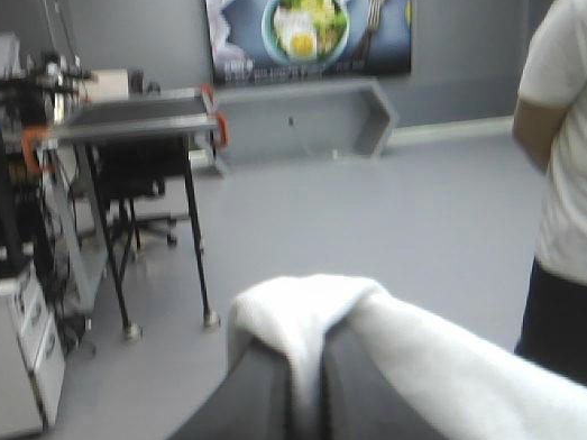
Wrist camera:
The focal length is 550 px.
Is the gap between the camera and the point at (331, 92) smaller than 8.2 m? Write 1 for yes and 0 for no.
1
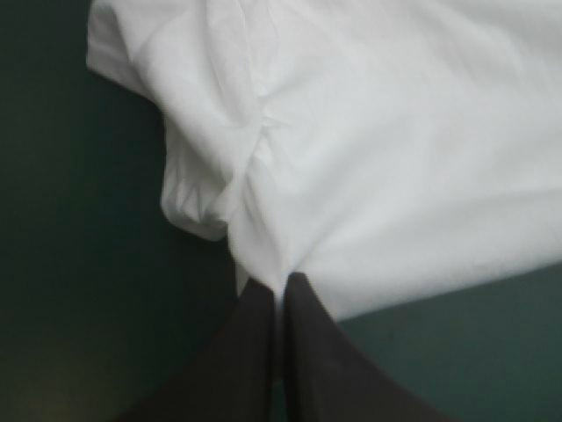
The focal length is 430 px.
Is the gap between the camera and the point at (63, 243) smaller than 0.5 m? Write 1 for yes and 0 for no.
1
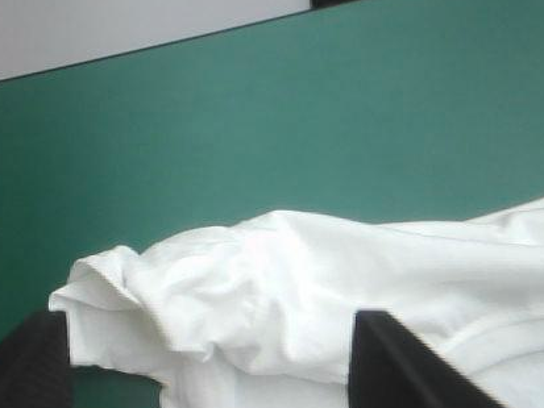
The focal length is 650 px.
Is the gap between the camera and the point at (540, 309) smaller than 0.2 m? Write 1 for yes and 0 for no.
0
